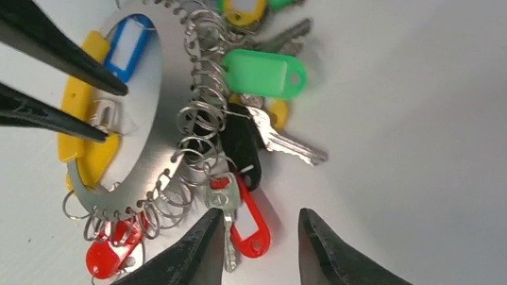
Moving the blue tag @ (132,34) toward the red-tagged key @ (107,256): up or down, as seen in the picture?
=> down
Which way does the red-tagged key @ (107,256) have to go in the picture to reach the yellow-tagged key @ (243,6)? Up or down?
=> up
For the yellow-tagged key @ (243,6) to end up at the red-tagged key @ (107,256), does it shift right or left?
=> left
Tell me: right or left, which way does the blue tag have to move to be centred across the width of the photo?
=> right
Is the red-tagged key @ (107,256) too broad to fit between fingers with a 0.05 m opening? Return a boolean.
=> false
